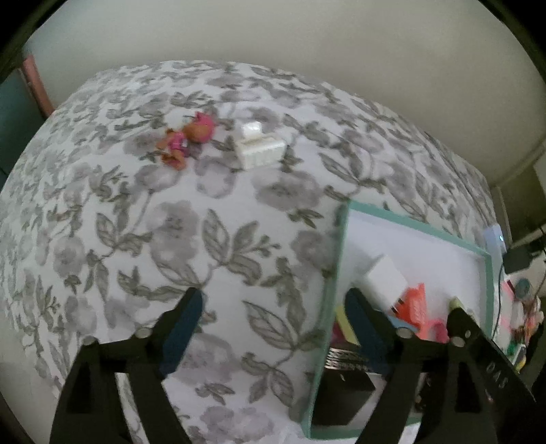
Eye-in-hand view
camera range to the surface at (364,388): 12.3cm
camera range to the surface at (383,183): 24.7cm
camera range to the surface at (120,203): 20.3cm
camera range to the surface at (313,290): 19.3cm
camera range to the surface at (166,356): 6.3cm
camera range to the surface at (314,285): 19.5cm
